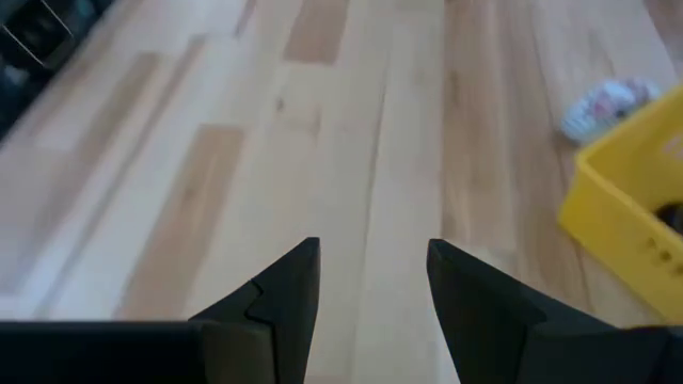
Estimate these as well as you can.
The estimated distance from the surface at (600, 145) to the surface at (383, 76) is 160 mm.
The estimated distance from the surface at (167, 20) to the surface at (381, 185) is 267 mm.
The estimated distance from the surface at (179, 198) to the surface at (450, 160) is 180 mm.
The surface at (631, 56) appears at a camera distance of 276 mm.
Looking through the camera, the surface at (179, 198) is about 225 mm away.
Of the two, the surface at (167, 20) and the surface at (381, 185), the one nearest the camera is the surface at (381, 185).
The z-distance from the camera to the surface at (450, 160) is 232 mm.
